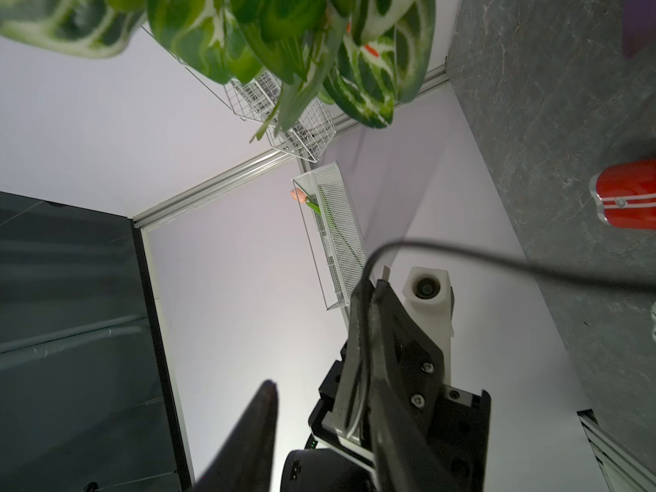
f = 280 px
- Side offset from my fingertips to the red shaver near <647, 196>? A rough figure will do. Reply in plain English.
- The TCP must translate sideways to align with the red shaver near <647, 196>, by 26 cm right.
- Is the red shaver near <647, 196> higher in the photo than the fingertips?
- Yes.
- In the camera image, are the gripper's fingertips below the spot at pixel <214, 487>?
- No.
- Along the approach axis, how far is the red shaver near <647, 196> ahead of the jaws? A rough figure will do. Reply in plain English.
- The forward offset of the red shaver near <647, 196> from the gripper's fingertips along the gripper's pointing direction is 15 cm.
